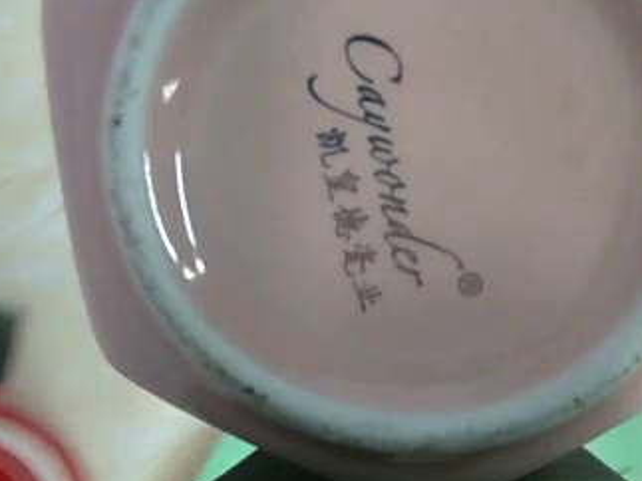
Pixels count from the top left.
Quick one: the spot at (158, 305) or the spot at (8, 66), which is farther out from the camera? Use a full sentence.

Ranking the spot at (8, 66) and the spot at (158, 305) by depth, the farther comes out as the spot at (8, 66).

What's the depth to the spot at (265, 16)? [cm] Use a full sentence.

Measured from the camera, the spot at (265, 16) is 7.8 centimeters away.

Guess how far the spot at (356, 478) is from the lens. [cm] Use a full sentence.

From where the picture was taken, the spot at (356, 478) is about 7.7 centimeters away.

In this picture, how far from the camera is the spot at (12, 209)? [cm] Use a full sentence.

In camera coordinates, the spot at (12, 209) has a depth of 35.6 centimeters.

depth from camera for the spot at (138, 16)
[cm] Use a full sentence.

The spot at (138, 16) sits 7.7 centimeters from the camera.

